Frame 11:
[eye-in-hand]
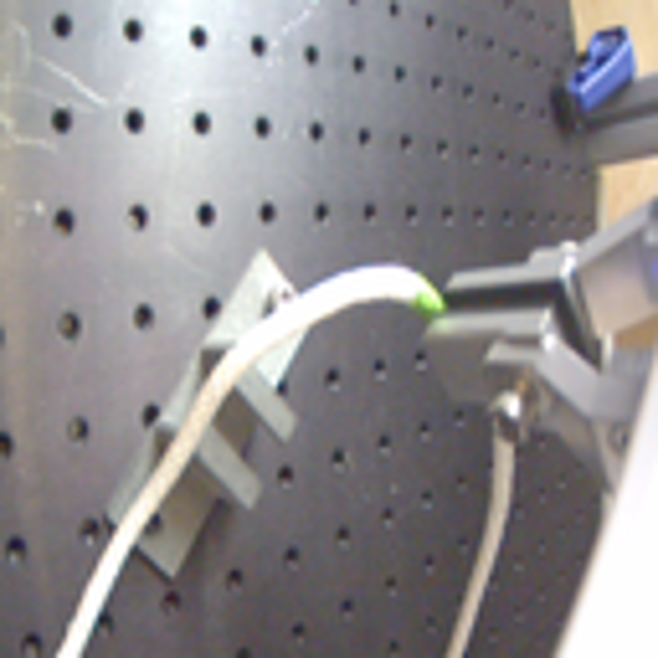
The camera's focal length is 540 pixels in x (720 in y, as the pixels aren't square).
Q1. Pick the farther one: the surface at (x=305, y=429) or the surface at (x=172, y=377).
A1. surface at (x=305, y=429)

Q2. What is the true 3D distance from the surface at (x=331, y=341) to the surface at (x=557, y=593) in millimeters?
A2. 232

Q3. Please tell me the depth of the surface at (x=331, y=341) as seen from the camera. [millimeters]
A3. 217

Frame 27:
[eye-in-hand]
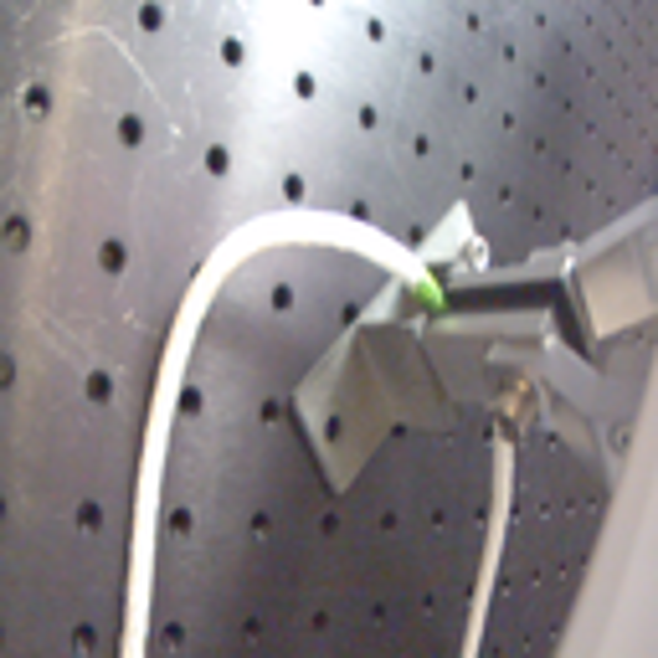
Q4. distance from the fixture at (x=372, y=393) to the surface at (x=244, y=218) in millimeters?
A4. 59

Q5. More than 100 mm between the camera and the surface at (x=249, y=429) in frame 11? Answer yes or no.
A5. yes

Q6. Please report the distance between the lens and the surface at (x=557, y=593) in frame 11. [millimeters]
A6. 331

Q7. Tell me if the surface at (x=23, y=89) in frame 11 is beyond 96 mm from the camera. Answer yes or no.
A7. yes

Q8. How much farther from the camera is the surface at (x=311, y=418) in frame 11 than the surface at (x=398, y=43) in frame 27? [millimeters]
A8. 31

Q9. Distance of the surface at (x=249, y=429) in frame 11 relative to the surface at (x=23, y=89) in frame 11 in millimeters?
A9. 115

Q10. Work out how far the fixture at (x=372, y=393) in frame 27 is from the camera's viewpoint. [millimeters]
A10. 172

